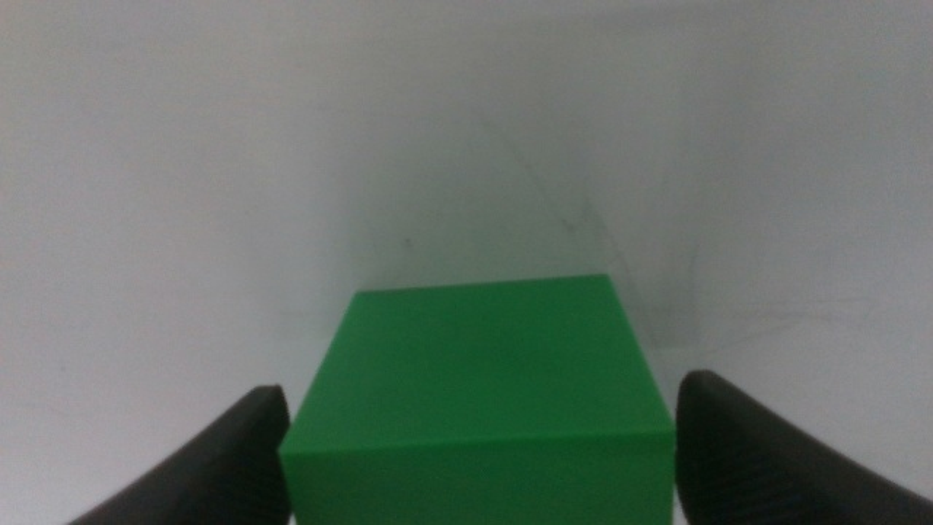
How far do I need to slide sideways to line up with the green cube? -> Left by 2 millimetres
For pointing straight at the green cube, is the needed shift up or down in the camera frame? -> Up
